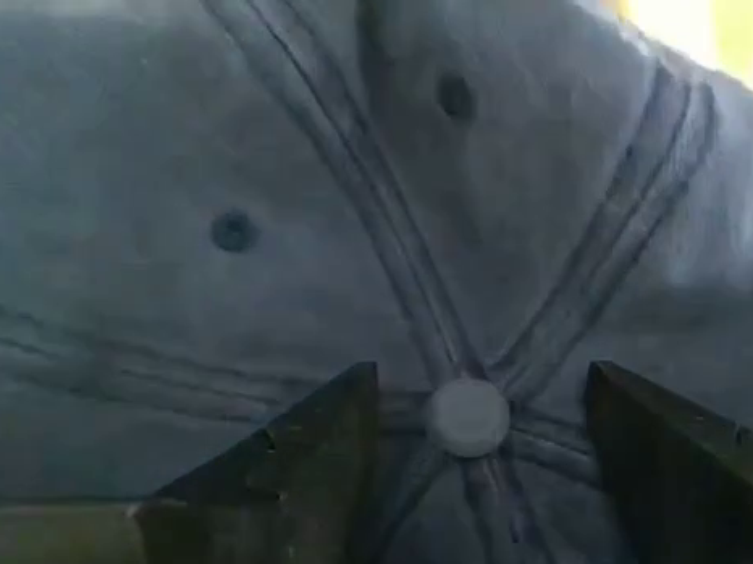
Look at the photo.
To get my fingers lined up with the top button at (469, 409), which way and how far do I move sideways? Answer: left 0.005 metres
